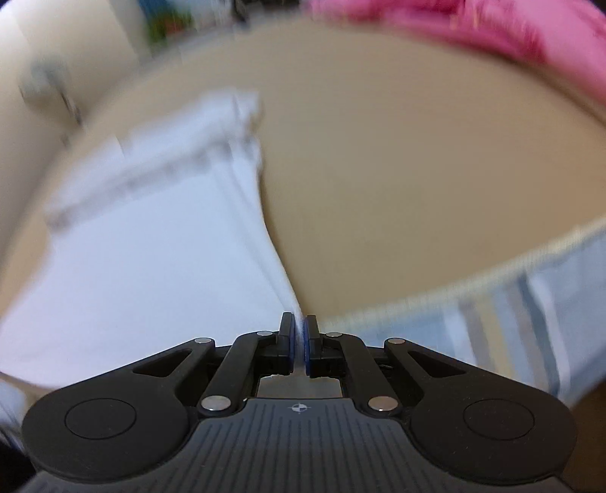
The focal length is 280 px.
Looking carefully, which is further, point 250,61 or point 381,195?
point 250,61

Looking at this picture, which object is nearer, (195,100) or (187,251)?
(187,251)

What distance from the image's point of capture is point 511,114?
31.7cm

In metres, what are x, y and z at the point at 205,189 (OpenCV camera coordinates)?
(-0.123, -0.086, 0.347)

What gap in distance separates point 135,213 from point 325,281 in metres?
0.298

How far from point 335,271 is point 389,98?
0.320m

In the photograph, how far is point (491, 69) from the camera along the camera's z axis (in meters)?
0.416

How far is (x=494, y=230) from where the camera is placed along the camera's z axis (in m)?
0.229

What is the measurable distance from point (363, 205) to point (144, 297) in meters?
0.255

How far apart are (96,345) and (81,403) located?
29.5 cm

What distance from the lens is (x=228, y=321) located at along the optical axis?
0.242m

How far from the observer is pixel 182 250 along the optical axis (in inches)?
11.80

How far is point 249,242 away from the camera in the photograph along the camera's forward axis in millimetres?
284

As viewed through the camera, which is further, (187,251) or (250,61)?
(250,61)

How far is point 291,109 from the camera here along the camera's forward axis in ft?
1.406

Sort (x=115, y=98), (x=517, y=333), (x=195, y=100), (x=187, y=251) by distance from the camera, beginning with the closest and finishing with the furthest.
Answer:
(x=517, y=333), (x=187, y=251), (x=195, y=100), (x=115, y=98)

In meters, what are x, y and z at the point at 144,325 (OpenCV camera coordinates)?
(-0.163, 0.073, 0.259)

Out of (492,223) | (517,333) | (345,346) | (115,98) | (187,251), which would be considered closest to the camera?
(345,346)

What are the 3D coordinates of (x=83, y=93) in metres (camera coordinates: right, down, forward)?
(-1.683, -1.249, 1.437)

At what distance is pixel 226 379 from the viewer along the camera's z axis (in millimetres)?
69

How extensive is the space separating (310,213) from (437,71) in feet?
1.422

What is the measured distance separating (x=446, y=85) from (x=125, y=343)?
0.611 meters

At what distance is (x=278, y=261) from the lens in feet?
0.865
